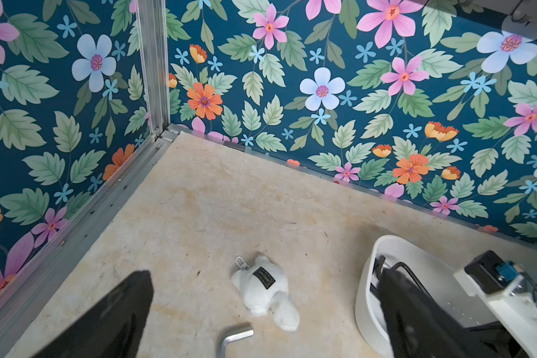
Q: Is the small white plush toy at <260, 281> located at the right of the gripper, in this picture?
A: No
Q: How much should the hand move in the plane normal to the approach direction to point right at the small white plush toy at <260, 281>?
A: Left 0.6 in, down 8.9 in
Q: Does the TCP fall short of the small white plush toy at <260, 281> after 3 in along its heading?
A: Yes
